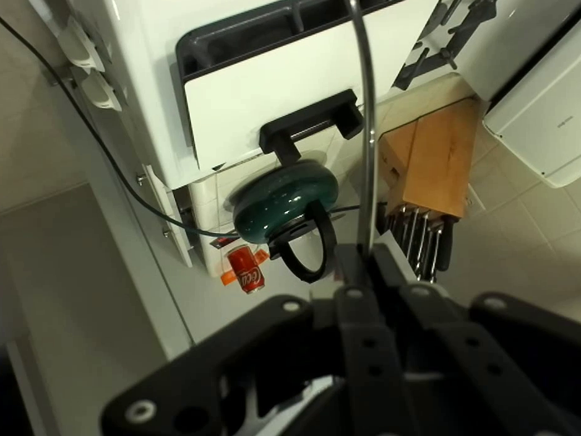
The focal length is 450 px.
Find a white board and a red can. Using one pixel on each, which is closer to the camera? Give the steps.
White board: at (281, 80), depth ≈ 50.9 cm
Red can: at (240, 255), depth ≈ 123.3 cm
Comparison: 50.9 < 123.3
Answer: white board
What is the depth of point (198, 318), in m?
1.45
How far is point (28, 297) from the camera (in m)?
2.39
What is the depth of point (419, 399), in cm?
8.9
